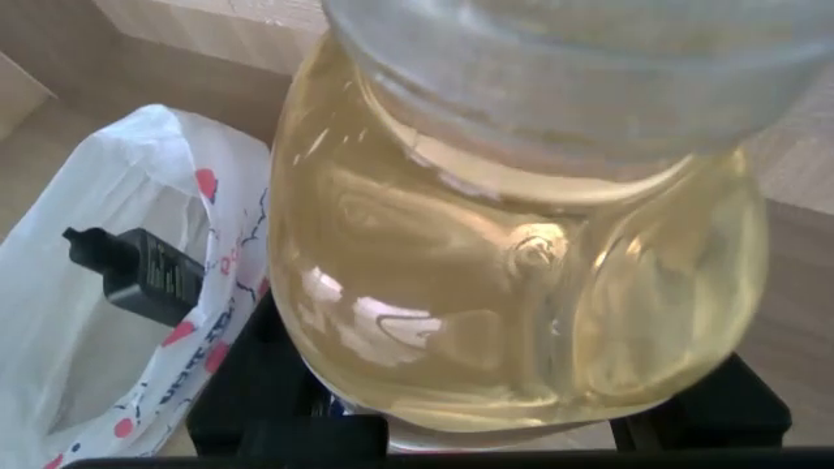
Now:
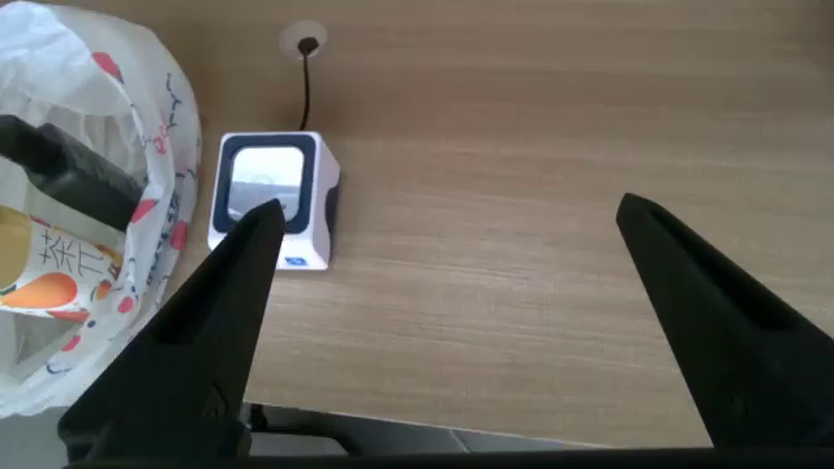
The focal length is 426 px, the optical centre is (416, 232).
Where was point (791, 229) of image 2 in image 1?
out of view
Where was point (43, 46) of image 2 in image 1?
[168, 143]
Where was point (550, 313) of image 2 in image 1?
out of view
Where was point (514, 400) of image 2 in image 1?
out of view
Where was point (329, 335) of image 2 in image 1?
out of view
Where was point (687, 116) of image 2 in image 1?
out of view
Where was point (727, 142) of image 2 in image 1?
out of view
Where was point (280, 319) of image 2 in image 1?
out of view
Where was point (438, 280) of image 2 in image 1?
out of view
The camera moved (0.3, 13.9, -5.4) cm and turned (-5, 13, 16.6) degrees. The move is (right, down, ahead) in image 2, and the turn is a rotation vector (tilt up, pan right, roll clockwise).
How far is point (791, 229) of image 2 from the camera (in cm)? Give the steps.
In image 1: out of view, so can't triangulate
Depth by eye: about 36.9 cm
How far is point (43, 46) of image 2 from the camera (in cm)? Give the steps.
In image 1: (168, 143)
Lens distortion: small
Without the rotation = (168, 143) rotated by (5, -13, -16.6) degrees = (-15, 190)
Parallax in y = 190 - 46 = 144 px
Pixels from centre = 190 - 232 = -42 px
Depth = (focal length * move down - pixels from centre * move ahead) / parallax = (426 * 13.9 - (-42) * (-5.4)) / 144 = (5921.4 - 226.8) / 144 = 5694.6 / 144 = 39.5 cm
